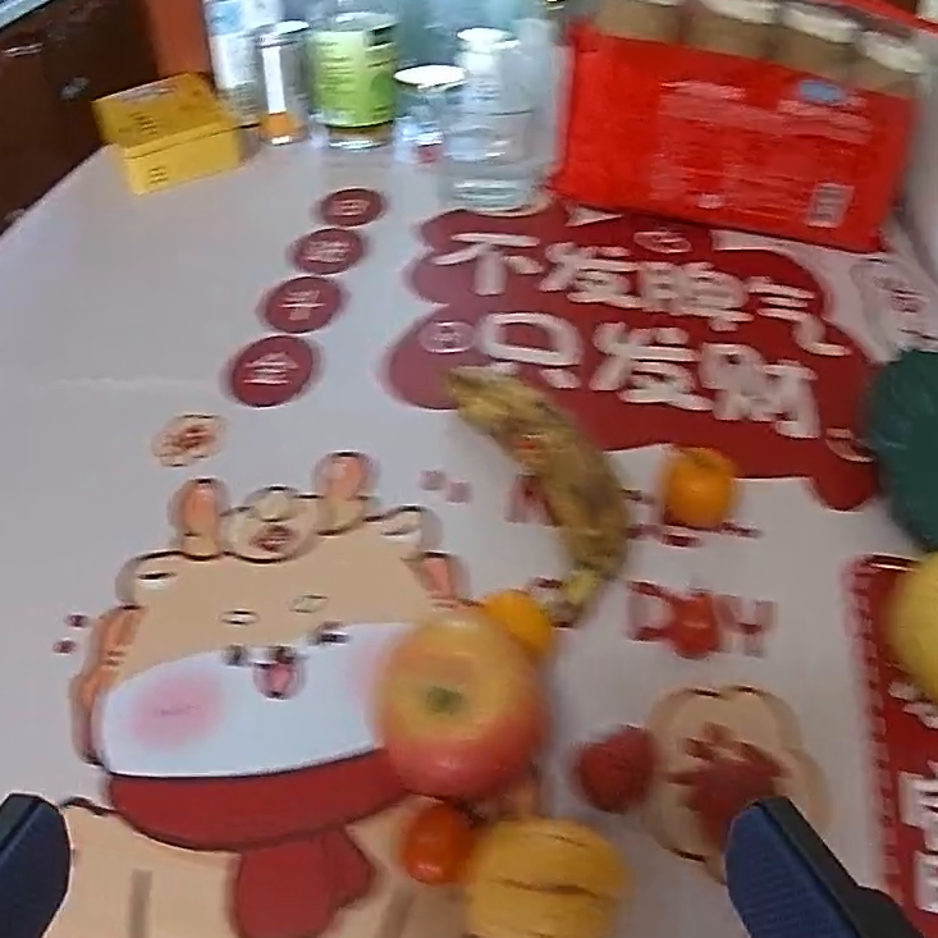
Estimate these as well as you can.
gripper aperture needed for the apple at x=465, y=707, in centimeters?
6.1 centimeters.

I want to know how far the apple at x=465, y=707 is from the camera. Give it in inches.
10.4 inches.

